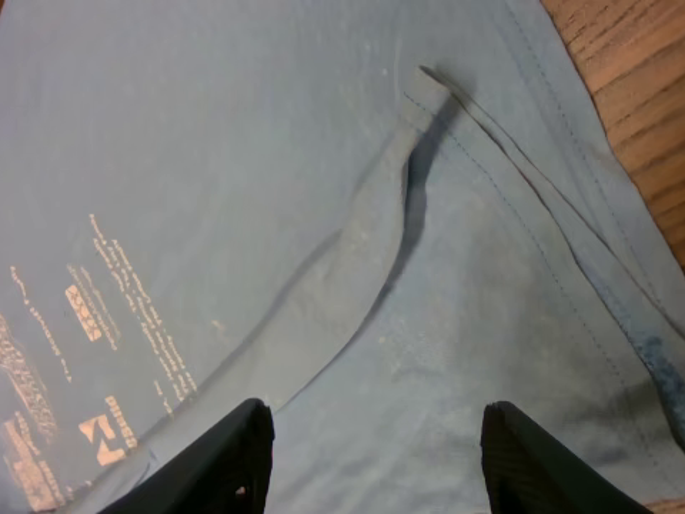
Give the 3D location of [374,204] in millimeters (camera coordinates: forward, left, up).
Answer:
(176, -12, 20)

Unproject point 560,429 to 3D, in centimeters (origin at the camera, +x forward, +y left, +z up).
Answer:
(16.3, -7.9, -6.3)

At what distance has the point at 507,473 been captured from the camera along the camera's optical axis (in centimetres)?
7.8

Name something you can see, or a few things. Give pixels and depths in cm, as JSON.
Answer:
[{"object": "doubled hem", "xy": [594, 271], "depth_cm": 14.6}]

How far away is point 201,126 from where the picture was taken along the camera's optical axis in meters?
0.227

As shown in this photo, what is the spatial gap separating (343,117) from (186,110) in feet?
0.297

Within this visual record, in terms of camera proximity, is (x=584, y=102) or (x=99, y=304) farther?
(x=99, y=304)

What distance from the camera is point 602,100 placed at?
5.32 inches

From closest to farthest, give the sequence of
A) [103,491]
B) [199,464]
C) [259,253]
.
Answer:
[199,464] → [259,253] → [103,491]

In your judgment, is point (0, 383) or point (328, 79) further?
point (0, 383)

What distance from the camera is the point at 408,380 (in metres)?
0.195

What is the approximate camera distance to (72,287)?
0.326 meters

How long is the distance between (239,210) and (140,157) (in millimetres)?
74

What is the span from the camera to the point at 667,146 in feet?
0.421

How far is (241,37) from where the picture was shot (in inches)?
7.97

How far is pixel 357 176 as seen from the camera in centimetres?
18.7

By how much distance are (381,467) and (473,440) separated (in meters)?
0.051

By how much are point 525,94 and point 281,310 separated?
14.0 centimetres
